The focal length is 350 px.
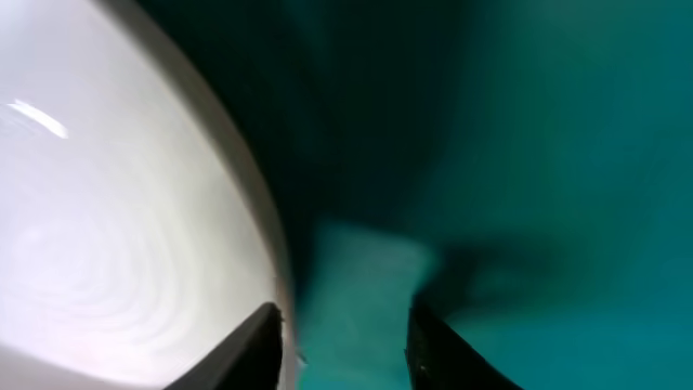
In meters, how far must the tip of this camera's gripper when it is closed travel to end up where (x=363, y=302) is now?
0.008

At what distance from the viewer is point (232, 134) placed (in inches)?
3.29

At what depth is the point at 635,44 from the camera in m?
0.061

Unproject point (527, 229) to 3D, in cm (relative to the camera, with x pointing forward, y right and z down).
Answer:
(8.0, 4.2, 0.8)

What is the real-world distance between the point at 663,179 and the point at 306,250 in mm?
80

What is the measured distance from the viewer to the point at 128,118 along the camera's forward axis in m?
0.087

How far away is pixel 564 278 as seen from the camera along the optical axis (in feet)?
0.278

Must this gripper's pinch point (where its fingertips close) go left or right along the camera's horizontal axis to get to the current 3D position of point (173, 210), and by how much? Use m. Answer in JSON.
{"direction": "left", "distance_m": 0.047}

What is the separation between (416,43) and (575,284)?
69 millimetres

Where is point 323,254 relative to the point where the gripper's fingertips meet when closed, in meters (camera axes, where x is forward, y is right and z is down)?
(-0.001, -0.005, -0.019)

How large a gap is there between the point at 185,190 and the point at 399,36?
0.218ft

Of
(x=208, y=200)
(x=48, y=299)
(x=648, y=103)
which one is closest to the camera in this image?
(x=648, y=103)

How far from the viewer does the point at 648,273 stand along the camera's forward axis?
80mm

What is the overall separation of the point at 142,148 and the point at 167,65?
0.024 meters

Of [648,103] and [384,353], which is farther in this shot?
[384,353]

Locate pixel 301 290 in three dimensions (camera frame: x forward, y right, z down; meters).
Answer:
(0.103, -0.012, 0.028)

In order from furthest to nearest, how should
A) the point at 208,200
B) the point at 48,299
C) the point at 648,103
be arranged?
1. the point at 48,299
2. the point at 208,200
3. the point at 648,103

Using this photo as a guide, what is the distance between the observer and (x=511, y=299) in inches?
3.53

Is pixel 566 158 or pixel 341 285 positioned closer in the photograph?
pixel 566 158

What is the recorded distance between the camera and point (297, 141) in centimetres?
8.0

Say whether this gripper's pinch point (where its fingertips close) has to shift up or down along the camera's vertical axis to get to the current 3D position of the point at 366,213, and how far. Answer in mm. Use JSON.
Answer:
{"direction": "up", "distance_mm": 30}

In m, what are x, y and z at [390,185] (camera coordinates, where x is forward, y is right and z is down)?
(0.081, 0.011, -0.002)

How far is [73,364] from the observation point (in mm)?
144

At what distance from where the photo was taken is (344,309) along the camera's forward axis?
0.334 feet

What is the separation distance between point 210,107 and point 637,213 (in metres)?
0.097

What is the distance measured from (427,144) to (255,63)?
4.0 centimetres

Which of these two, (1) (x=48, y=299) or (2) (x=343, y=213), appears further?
(1) (x=48, y=299)
